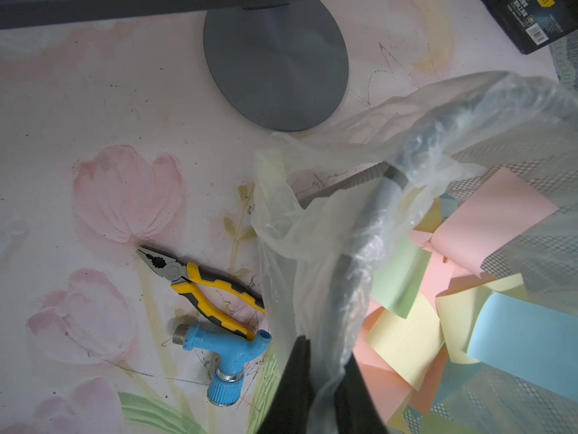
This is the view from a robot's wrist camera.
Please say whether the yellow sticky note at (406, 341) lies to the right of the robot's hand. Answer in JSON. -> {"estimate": true}
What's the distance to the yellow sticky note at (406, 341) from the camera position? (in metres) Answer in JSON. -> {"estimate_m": 0.203}
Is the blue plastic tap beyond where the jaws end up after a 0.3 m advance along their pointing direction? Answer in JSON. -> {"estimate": false}
